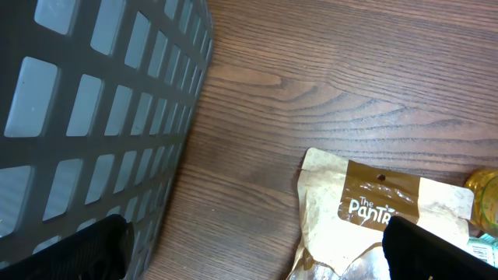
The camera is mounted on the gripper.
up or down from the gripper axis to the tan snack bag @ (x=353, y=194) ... down
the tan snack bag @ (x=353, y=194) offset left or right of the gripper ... 99 millimetres to the right
